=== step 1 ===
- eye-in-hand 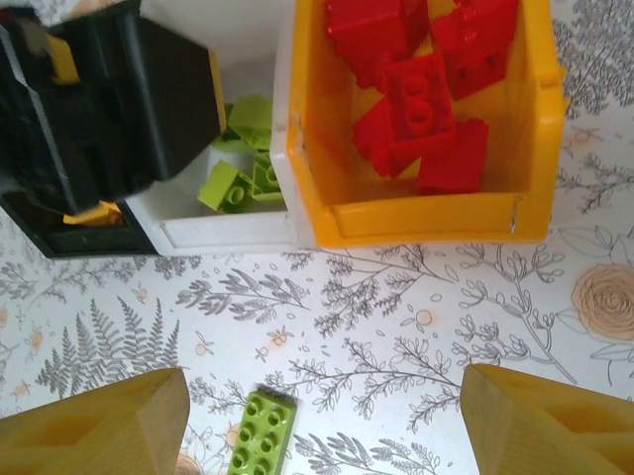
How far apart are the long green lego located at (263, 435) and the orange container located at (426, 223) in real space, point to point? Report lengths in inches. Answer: 6.4
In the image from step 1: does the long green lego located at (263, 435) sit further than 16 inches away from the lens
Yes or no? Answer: No.
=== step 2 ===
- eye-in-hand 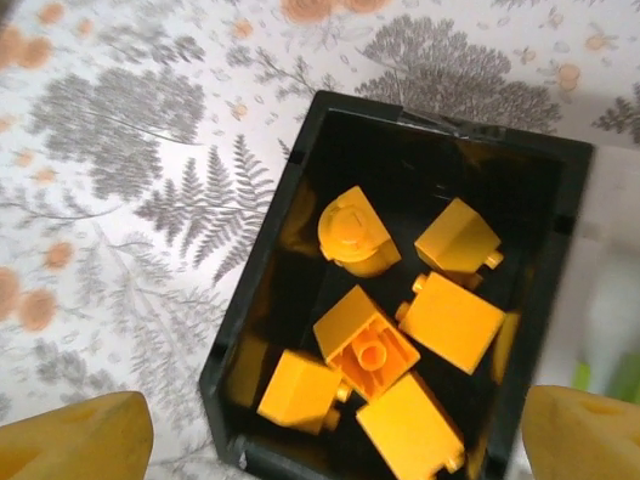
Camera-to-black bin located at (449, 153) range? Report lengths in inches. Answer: 8.1
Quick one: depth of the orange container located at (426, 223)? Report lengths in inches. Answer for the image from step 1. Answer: 7.9
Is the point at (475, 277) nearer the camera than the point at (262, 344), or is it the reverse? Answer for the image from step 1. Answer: point at (475, 277)
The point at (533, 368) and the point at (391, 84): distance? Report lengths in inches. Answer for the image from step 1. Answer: 6.6
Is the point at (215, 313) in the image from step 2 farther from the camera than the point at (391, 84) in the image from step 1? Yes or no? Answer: Yes.
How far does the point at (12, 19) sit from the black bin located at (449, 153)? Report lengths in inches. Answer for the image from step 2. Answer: 16.5
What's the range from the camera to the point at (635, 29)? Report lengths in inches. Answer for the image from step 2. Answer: 10.3
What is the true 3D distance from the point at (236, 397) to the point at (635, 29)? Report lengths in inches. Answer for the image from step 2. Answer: 11.5
